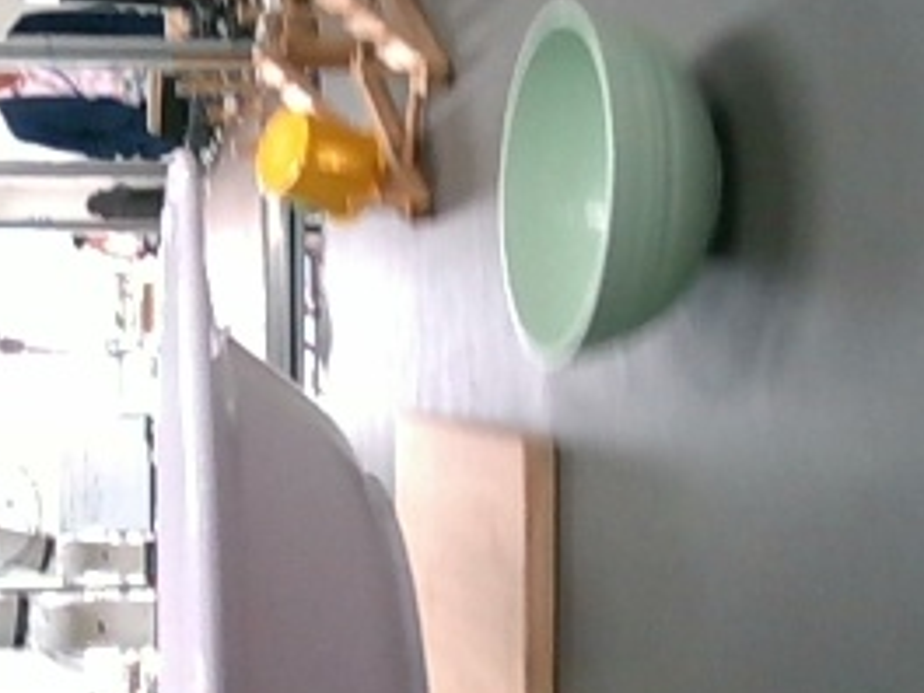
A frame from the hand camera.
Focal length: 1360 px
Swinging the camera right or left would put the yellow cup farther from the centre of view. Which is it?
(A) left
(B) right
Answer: B
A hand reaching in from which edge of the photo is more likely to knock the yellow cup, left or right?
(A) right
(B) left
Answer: B
